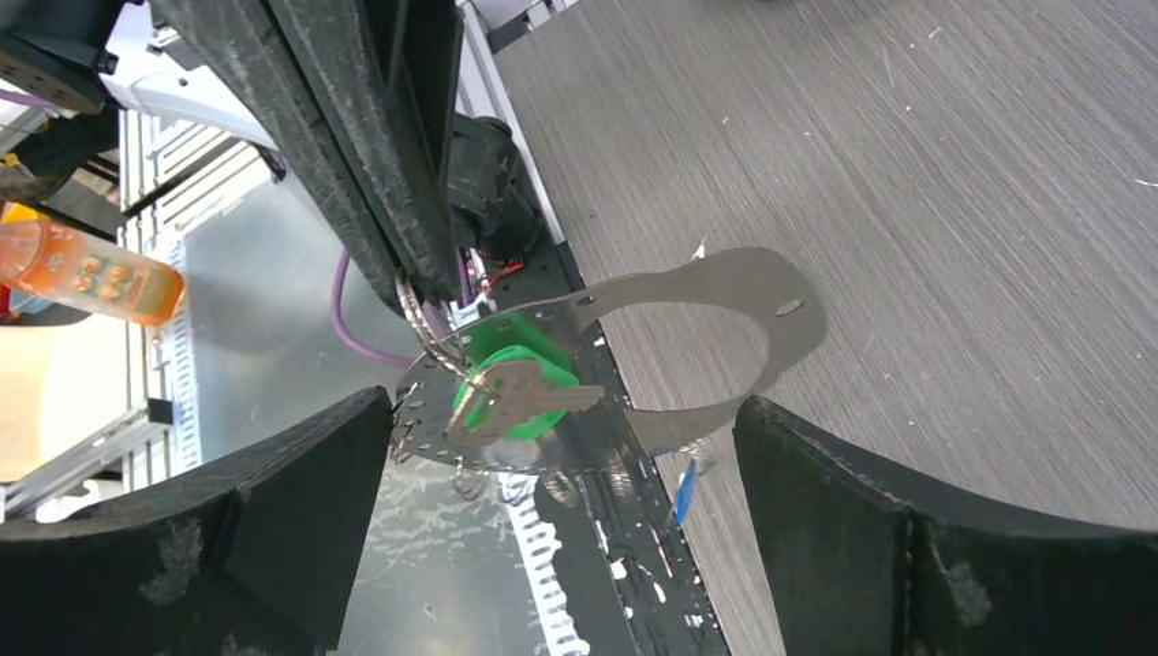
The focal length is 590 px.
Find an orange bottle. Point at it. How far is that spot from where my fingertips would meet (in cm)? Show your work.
Where the fingertips would meet: pixel (559, 407), depth ≈ 14.9 cm
Orange bottle: pixel (62, 265), depth ≈ 59.6 cm
Forward = object depth - fingertip depth = 59.6 - 14.9 = 44.7 cm
Right of the fingertips ≈ -51.8 cm
Down from the fingertips ≈ -8.9 cm
Straight-line distance = √(forward² + right² + down²) = √(44.7² + (-51.8)² + (-8.9)²) = 69.0 cm
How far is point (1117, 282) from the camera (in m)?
0.370
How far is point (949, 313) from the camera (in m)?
0.401
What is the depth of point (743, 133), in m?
0.495
